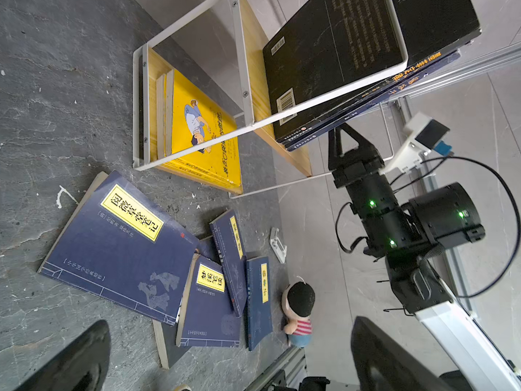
Question: how long is the thing, the navy book seen at (122, 250)
Answer: Taking its longest dimension, the navy book seen at (122, 250) measures about 7.2 inches.

Question: Camera distance of the black book seen at (436, 15)?
Answer: The black book seen at (436, 15) is at a depth of 8.5 inches.

Question: how far is it the black book seen at (436, 15) to the navy book seen at (122, 250)
Answer: The navy book seen at (122, 250) lies at a distance from the black book seen at (436, 15) of about 15.8 inches.

